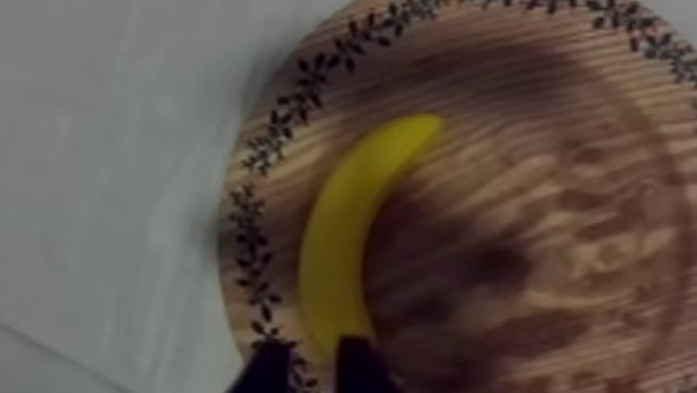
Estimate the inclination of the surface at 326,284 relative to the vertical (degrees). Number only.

75

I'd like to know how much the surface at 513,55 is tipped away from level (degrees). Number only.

6

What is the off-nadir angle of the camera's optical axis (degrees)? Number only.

13

